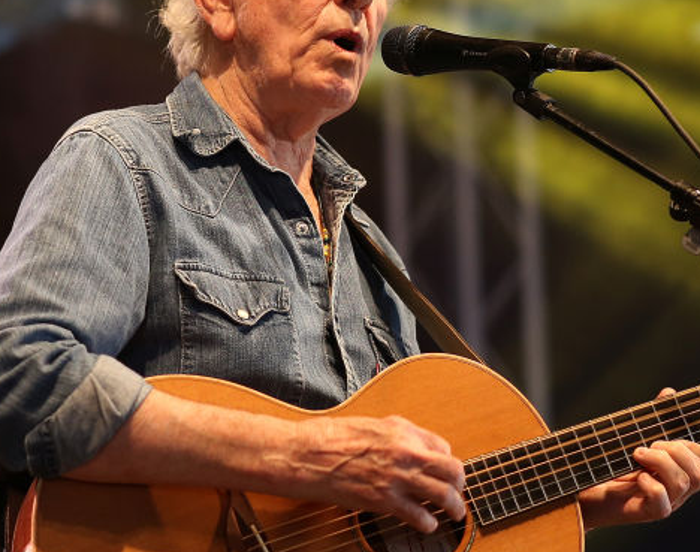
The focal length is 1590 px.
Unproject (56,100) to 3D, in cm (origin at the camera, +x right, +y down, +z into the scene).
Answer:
(-118, -70, 649)

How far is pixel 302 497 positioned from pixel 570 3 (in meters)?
6.55

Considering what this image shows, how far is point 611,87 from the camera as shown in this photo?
8.23 meters

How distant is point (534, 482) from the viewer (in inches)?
101

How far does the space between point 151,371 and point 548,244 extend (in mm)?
6452

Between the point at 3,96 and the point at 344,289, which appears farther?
the point at 3,96

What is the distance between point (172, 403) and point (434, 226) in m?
6.16

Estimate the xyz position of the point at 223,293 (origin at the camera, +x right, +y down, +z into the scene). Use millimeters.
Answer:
(-193, 28, 2454)

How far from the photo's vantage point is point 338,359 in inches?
102

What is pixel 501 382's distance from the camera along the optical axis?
8.70 ft

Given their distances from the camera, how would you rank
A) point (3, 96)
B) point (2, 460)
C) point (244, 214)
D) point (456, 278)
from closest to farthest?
point (2, 460), point (244, 214), point (3, 96), point (456, 278)

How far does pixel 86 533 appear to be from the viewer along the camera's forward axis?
2198 mm

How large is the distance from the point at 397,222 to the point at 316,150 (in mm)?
4835

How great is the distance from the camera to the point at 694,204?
2506 millimetres

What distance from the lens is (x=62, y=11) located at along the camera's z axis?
21.6ft

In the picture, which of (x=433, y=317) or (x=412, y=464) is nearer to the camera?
(x=412, y=464)

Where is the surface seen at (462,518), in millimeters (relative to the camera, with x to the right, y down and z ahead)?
(173, 371, 2427)

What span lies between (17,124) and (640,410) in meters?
4.16

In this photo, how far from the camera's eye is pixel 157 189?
247cm

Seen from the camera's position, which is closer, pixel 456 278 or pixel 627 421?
pixel 627 421

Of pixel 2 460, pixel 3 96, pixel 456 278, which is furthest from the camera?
pixel 456 278

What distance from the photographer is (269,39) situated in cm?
274

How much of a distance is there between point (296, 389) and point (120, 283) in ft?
1.10
